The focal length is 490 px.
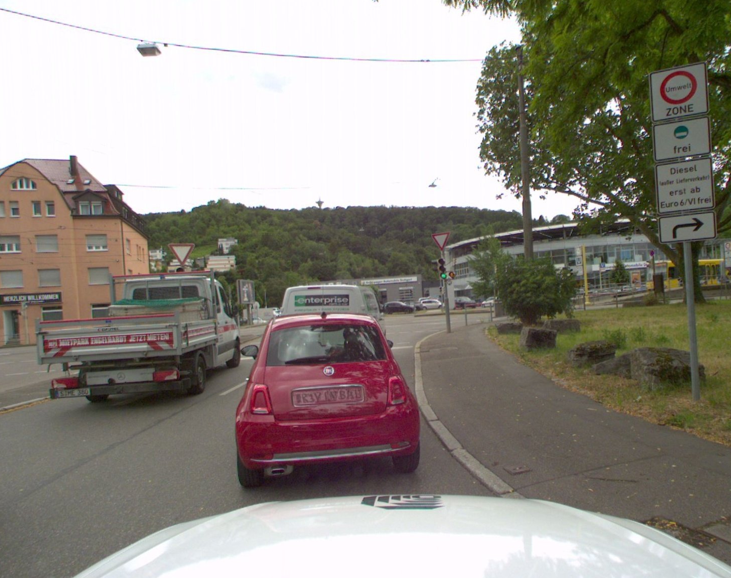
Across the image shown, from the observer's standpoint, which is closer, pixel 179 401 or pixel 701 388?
pixel 701 388

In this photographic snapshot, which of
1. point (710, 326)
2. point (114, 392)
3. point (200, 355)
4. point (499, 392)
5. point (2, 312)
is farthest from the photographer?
point (2, 312)

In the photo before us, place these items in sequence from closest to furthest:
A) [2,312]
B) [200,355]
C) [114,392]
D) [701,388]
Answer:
[701,388] → [114,392] → [200,355] → [2,312]

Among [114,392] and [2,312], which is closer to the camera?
[114,392]

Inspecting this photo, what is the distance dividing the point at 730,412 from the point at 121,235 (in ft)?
175

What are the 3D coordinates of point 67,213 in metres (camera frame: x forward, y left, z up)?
(48.07, 27.81, 6.85)

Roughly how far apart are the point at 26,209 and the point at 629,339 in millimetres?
52537

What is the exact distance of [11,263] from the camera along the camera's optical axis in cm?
4686

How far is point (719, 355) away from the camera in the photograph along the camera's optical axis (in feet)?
27.3

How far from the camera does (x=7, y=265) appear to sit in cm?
4677

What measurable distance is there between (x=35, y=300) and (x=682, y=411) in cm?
5375

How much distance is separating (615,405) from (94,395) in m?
7.69

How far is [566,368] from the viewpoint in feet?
28.1

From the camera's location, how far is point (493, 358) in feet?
34.8

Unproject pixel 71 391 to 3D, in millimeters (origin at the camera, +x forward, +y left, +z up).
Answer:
(7918, 4587, -1610)

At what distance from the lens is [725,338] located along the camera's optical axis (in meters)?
10.4

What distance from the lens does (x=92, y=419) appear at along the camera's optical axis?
761 cm

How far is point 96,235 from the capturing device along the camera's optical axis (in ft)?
161

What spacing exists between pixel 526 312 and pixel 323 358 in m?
13.7

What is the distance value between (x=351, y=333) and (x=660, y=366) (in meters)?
4.20

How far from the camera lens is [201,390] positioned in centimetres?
903

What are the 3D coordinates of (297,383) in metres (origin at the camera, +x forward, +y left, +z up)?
(4.18, 0.57, -0.80)
